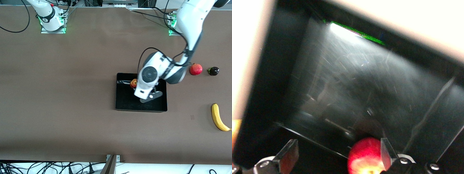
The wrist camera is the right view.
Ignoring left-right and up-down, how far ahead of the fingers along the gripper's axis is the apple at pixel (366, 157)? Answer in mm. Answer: 50
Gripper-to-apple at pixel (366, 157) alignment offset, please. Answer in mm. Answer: 37 to the right, 51 down
